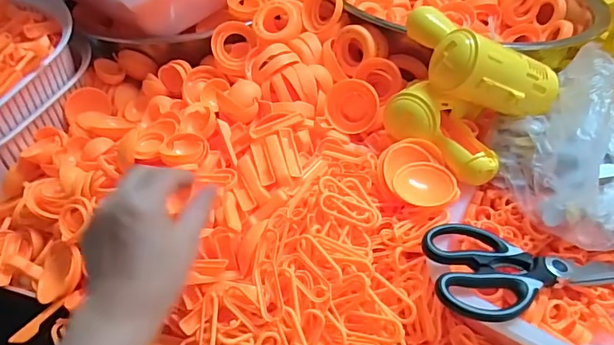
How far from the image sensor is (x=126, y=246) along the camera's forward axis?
30.4cm

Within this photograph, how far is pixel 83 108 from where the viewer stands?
59.3 cm

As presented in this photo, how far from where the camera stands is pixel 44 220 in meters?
0.489

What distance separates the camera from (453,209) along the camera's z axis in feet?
1.348

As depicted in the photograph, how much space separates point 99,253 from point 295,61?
314mm

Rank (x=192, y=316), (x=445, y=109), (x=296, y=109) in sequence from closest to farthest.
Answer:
(x=192, y=316), (x=445, y=109), (x=296, y=109)

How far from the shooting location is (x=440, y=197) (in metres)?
0.407

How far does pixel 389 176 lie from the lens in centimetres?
41.9

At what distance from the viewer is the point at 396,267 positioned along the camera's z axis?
389 mm

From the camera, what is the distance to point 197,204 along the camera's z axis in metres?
0.359

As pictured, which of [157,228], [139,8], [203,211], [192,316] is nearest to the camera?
[157,228]

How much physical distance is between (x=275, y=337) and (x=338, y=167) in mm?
174

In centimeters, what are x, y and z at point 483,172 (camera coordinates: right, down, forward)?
(15.7, 0.0, 40.9)

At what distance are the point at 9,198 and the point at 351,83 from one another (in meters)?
0.418

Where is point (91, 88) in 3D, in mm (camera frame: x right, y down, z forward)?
(-278, -109, 600)

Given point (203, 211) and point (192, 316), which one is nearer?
point (203, 211)

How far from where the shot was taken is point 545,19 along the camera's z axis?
0.687 m

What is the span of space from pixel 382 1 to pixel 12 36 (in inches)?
19.47

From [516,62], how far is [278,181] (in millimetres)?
246

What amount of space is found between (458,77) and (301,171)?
16.9 cm

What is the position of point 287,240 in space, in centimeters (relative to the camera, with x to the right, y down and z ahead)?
(-1.7, 6.1, 41.4)

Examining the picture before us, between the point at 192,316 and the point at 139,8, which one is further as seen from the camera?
the point at 139,8

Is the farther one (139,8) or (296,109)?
(139,8)
